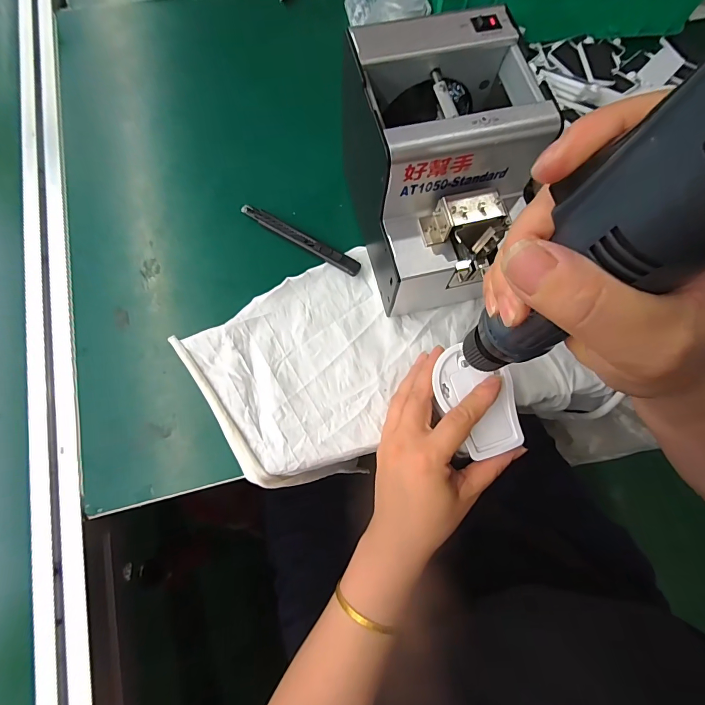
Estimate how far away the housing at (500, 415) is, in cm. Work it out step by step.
Opposite edges: (461, 342), (485, 460)
Physical size across the view ≈ 9.4 cm
Size in the image = sqrt((485 - 461)^2 + (460 - 342)^2) = 120 px
Focal length ≈ 380 px
Depth = focal length * physical size / size in the image = 380 * 9.4 / 120 = 29.8 cm
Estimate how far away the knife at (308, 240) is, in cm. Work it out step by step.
Opposite edges: (242, 206), (359, 271)
Physical size across the view ≈ 13.6 cm
Size in the image = sqrt((359 - 242)^2 + (271 - 206)^2) = 134 px
Depth = focal length * physical size / size in the image = 380 * 13.6 / 134 = 38.6 cm
